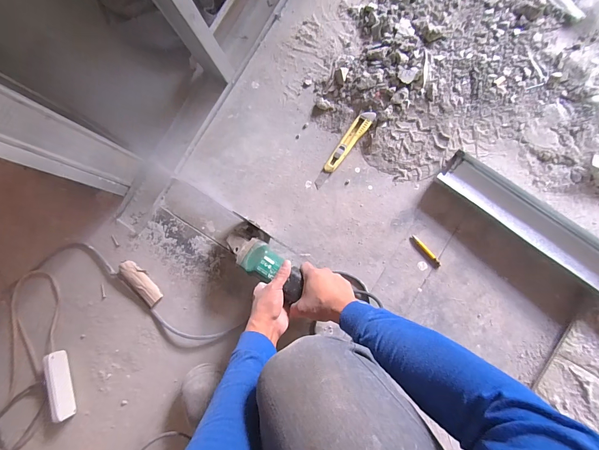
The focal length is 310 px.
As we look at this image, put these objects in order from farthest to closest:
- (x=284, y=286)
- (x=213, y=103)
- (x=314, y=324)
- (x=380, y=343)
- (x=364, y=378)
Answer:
(x=213, y=103) > (x=314, y=324) > (x=284, y=286) > (x=380, y=343) > (x=364, y=378)

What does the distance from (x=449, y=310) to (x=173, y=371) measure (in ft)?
1.97

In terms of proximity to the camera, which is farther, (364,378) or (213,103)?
(213,103)

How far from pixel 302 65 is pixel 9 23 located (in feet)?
2.31

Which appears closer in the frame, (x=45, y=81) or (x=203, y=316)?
(x=203, y=316)

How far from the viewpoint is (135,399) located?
0.69 meters

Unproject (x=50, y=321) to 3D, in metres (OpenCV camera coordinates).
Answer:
(-0.589, 0.227, 0.722)

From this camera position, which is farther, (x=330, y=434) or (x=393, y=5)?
(x=393, y=5)

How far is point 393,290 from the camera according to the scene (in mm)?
628

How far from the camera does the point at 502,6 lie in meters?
0.65

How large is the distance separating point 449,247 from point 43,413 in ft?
3.19

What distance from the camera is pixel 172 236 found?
709mm

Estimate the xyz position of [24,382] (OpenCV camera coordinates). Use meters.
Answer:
(-0.645, 0.369, 0.717)

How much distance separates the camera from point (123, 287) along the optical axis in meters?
0.70

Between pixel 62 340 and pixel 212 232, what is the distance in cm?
43.8

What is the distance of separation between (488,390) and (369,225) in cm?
38.8

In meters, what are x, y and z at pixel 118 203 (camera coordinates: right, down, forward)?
(-0.434, -0.052, 0.732)

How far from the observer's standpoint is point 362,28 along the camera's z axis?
69.8 cm

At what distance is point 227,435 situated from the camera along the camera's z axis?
352 millimetres

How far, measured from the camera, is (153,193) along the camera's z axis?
2.384ft

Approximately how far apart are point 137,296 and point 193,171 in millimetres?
312

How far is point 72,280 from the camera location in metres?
0.73

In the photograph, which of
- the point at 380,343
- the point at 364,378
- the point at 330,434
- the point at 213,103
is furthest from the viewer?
the point at 213,103
